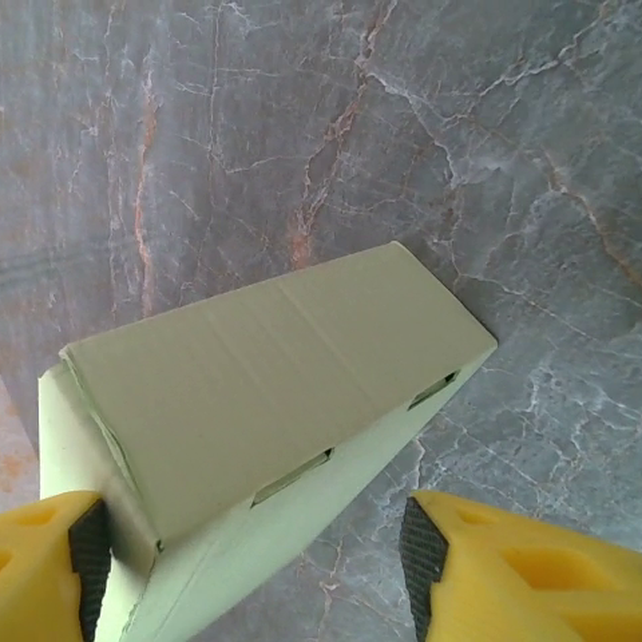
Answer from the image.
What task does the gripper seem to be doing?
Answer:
Handling or closing a box
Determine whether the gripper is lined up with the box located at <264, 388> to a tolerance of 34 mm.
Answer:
yes
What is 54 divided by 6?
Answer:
54 divided by 6 is 9.
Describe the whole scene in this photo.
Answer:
A pale greenish cardboard box sits on a grey, marble-like surface with white and rusty veins. Two yellow gripper fingers with dark textured pads reach in from the bottom corners, one on each side.
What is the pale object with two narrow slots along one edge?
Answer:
A cardboard box
